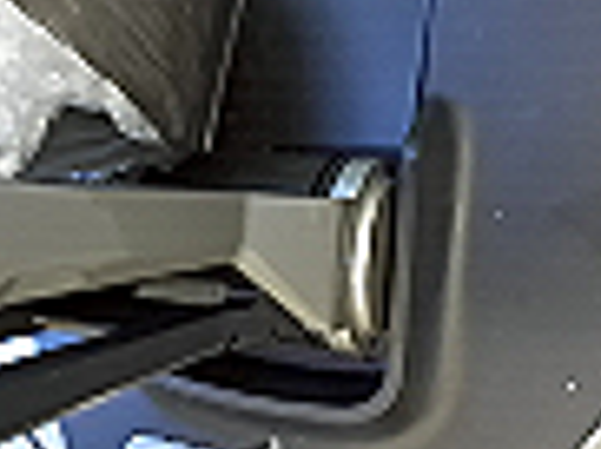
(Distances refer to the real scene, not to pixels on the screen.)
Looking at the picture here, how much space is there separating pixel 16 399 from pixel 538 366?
0.289 m

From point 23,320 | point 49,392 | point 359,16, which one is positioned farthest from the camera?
point 359,16

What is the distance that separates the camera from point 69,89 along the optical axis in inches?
12.24

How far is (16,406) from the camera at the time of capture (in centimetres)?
18.8

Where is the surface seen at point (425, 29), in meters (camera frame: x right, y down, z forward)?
(0.088, -0.138, 0.408)

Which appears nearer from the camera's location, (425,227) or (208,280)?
(208,280)

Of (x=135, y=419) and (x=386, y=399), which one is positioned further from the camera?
(x=135, y=419)

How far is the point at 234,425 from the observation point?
0.454m

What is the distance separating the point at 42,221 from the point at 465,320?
0.877ft

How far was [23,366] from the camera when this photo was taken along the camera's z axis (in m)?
0.195

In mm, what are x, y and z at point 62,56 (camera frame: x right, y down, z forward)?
(-114, -82, 304)

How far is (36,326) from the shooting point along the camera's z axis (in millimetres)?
270

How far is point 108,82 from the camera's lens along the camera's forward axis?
33.3cm

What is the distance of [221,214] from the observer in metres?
0.251

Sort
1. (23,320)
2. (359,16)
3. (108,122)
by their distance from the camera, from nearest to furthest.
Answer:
(23,320) → (108,122) → (359,16)

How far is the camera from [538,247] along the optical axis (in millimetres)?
363

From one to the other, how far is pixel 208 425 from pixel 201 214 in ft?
0.922

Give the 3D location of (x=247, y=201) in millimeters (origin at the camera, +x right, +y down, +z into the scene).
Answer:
(-22, -10, 267)

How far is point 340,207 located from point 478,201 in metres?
0.105

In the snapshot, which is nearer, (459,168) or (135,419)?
(459,168)

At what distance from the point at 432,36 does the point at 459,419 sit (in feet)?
0.828

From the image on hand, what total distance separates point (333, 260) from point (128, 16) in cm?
18.2

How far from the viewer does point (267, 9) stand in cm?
50.7
